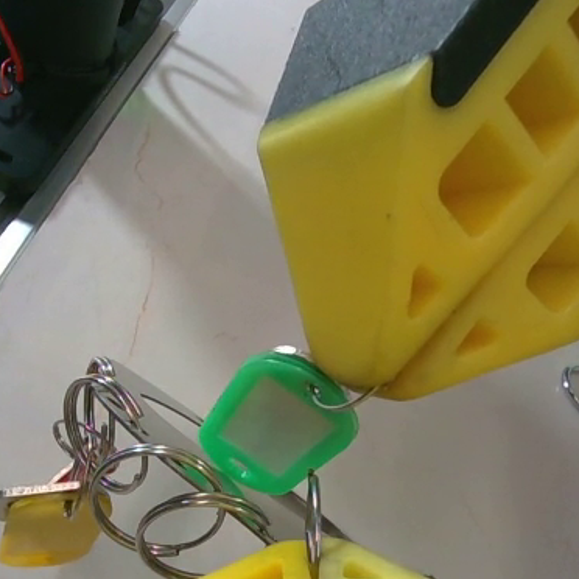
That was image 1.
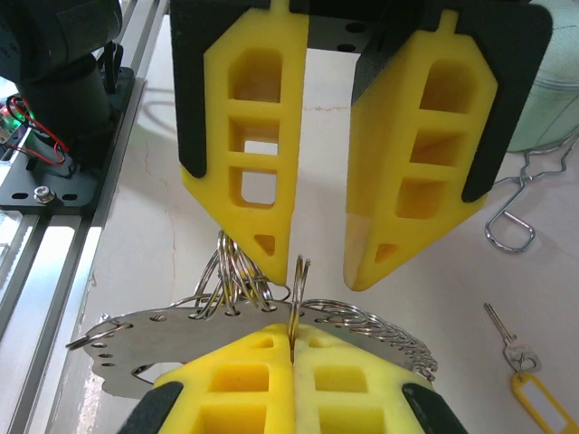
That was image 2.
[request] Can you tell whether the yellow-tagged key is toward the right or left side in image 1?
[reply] left
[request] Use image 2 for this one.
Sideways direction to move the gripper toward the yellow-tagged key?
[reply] right
